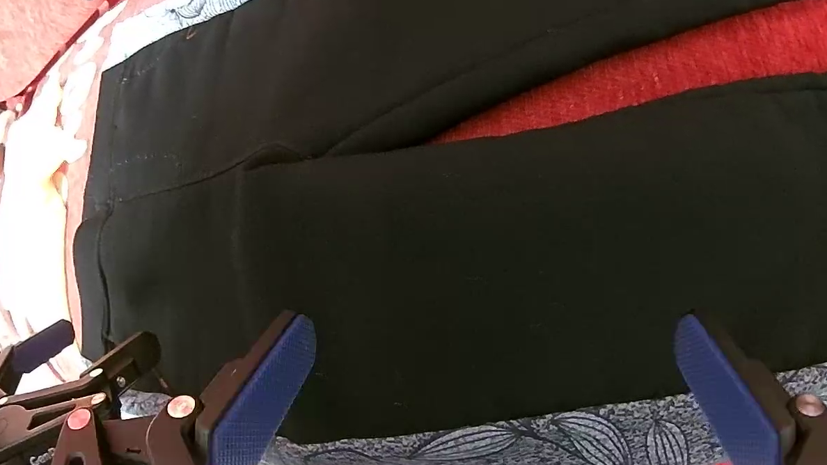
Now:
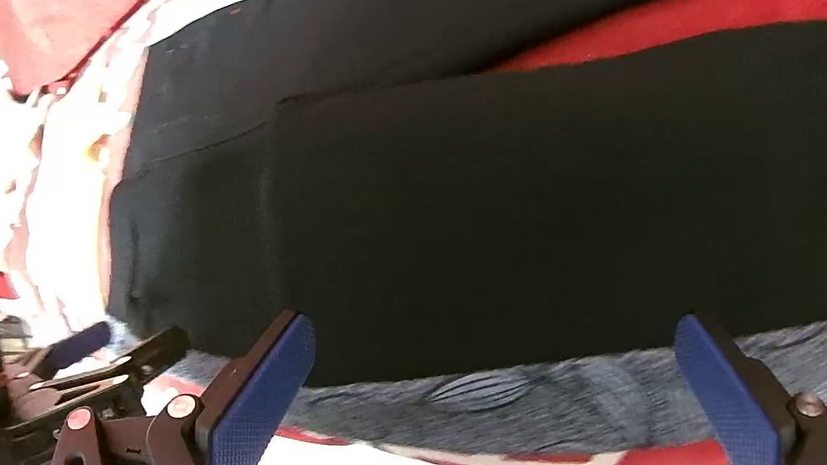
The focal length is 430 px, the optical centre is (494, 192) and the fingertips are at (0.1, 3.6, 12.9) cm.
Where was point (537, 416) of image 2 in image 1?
[522, 460]
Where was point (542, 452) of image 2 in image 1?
out of view
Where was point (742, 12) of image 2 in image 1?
[729, 60]
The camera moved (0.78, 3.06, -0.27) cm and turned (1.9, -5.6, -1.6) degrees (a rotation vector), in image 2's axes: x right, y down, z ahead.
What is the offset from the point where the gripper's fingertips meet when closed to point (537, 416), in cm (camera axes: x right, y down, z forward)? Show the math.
In image 1: (522, 460)
Lens distortion: too large to triangulate
Depth ≈ 14.9 cm
Right of the camera ≈ 1.6 cm
Down from the camera ≈ 8.7 cm
Offset = (right, down, depth) - fingertips = (1.6, 8.7, 14.9) - (0.1, 3.6, 12.9) = (1.5, 5.1, 2.0) cm
Between the fingers? no
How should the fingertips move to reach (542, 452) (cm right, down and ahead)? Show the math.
In image 1: out of view, so can't triangulate
Depth ≈ 15.1 cm
Right of the camera ≈ 2.0 cm
Down from the camera ≈ 10.6 cm
Offset = (right, down, depth) - fingertips = (2.0, 10.6, 15.1) - (0.1, 3.6, 12.9) = (1.9, 7.0, 2.2) cm
Between the fingers? no
